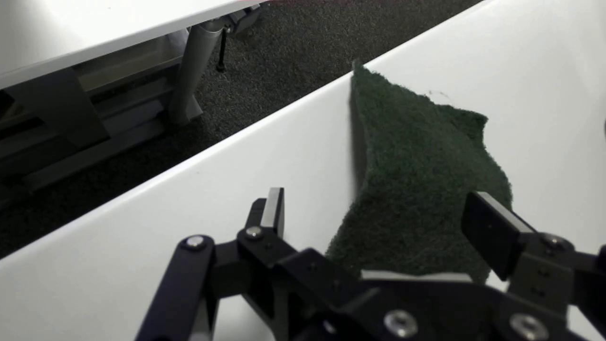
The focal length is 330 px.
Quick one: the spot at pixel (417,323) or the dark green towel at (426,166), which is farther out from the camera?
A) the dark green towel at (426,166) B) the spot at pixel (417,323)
A)
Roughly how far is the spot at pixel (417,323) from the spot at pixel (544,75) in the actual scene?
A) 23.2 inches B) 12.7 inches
B)
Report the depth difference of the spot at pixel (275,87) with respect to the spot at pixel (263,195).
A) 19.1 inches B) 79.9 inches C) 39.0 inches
C)
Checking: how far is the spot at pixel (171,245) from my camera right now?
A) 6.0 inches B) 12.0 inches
A)
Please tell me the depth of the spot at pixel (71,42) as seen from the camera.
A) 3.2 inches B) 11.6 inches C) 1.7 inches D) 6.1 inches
B)
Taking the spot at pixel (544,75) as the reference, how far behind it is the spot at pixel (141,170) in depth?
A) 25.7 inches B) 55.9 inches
A)
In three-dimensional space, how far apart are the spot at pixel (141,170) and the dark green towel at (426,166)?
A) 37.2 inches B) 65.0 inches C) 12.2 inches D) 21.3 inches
A)
